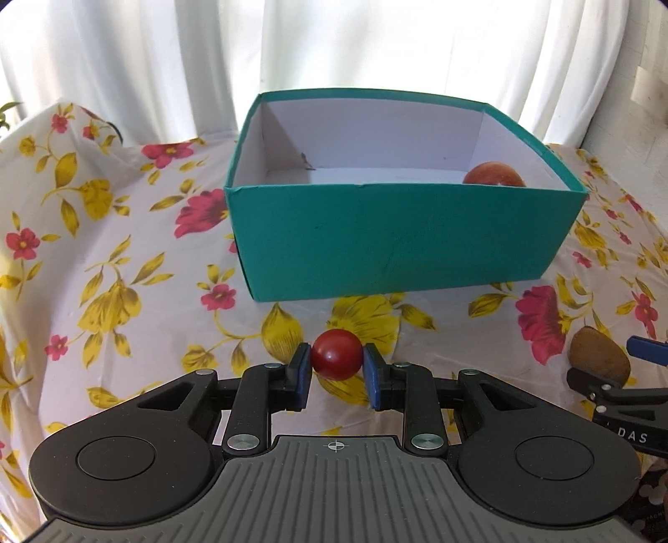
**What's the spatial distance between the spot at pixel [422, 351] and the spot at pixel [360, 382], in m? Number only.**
0.053

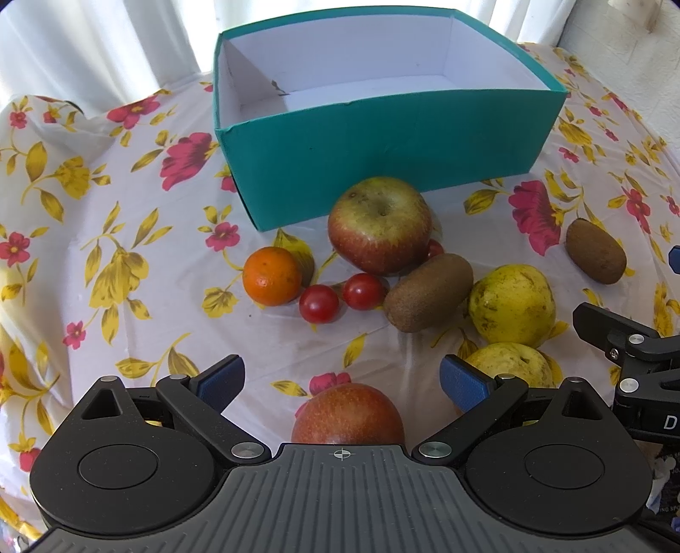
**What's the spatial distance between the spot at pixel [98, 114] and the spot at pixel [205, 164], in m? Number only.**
0.308

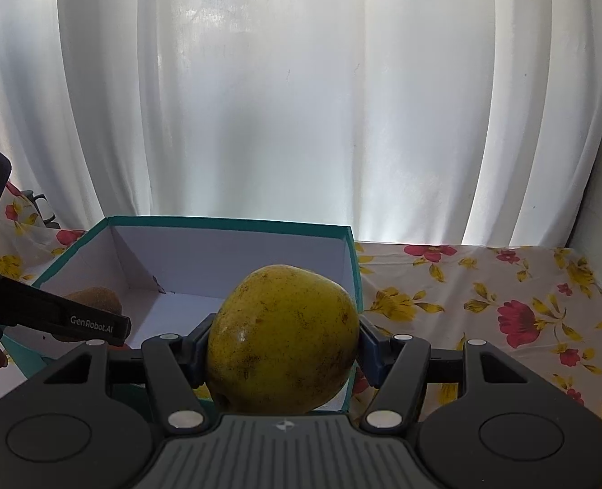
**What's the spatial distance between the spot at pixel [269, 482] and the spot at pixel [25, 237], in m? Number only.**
0.588

